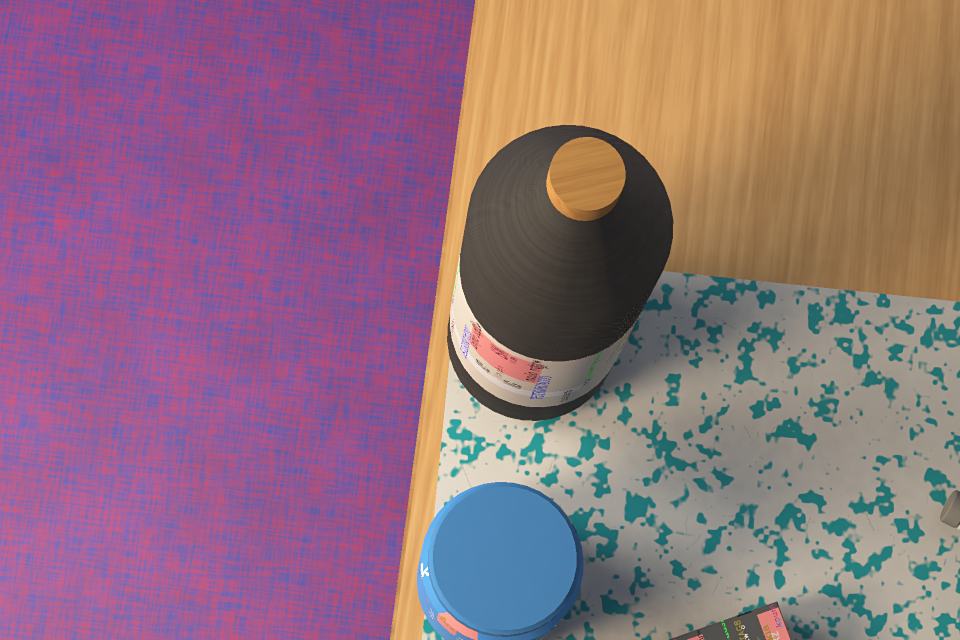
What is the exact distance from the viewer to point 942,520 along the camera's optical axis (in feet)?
4.030

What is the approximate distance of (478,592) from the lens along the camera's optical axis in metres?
1.116

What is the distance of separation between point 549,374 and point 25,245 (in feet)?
2.816

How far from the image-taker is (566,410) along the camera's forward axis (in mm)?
1229

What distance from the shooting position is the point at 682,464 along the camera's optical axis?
1.239 metres

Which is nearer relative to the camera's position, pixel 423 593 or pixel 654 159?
pixel 423 593

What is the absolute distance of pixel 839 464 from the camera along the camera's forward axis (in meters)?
1.243

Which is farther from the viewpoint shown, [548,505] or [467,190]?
[467,190]

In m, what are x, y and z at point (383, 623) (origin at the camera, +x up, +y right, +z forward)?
(-0.231, -0.073, 1.831)

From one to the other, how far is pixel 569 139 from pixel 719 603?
324mm

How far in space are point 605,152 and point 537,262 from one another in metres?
0.064

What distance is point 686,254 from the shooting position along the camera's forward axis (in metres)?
1.263

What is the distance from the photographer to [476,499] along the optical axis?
3.690 ft

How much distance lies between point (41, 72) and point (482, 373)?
846mm

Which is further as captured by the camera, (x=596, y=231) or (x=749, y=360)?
(x=749, y=360)

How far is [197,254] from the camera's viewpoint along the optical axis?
1.885m

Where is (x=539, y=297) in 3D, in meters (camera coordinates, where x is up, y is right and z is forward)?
(0.009, 0.025, 1.003)

